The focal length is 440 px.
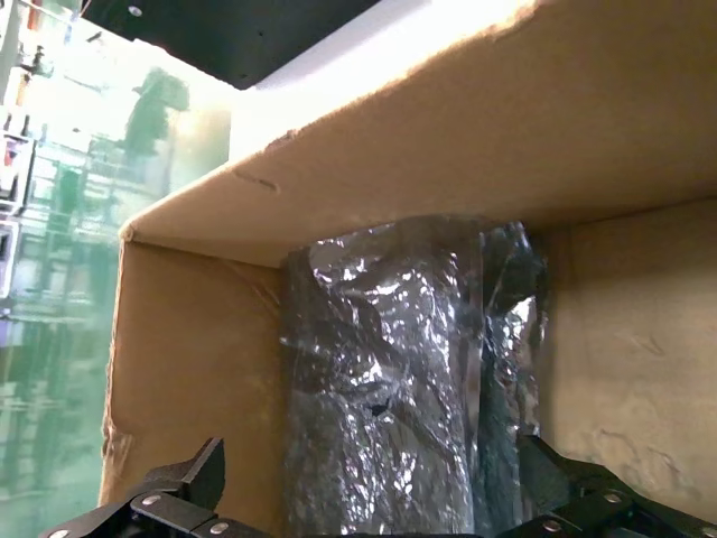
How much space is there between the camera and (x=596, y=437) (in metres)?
0.205

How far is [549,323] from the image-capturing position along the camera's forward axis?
0.227 meters

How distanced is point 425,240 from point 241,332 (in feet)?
0.434

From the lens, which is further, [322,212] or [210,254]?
[210,254]

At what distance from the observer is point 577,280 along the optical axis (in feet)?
0.726

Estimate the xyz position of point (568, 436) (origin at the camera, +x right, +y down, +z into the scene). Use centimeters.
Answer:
(10.4, 8.3, 21.3)

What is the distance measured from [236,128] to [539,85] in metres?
0.433

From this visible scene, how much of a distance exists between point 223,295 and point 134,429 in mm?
88

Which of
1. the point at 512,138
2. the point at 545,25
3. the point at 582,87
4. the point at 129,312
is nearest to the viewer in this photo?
the point at 545,25

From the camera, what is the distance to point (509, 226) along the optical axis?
22.0 cm

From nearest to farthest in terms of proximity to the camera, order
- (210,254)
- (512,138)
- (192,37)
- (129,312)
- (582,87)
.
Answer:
(582,87), (512,138), (129,312), (210,254), (192,37)

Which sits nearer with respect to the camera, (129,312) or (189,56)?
(129,312)

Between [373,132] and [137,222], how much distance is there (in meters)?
0.144

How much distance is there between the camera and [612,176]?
0.560 ft

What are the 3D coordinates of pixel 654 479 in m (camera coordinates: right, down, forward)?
(0.129, 0.091, 0.187)

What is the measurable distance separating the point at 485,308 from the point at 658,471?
0.324ft

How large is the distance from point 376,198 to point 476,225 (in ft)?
0.198

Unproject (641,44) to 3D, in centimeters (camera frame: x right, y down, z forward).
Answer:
(6.7, -5.2, 10.1)

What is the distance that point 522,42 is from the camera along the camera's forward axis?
10.0cm

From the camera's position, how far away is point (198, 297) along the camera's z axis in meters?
0.259

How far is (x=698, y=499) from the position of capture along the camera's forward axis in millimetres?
176

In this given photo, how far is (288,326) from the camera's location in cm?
29.2
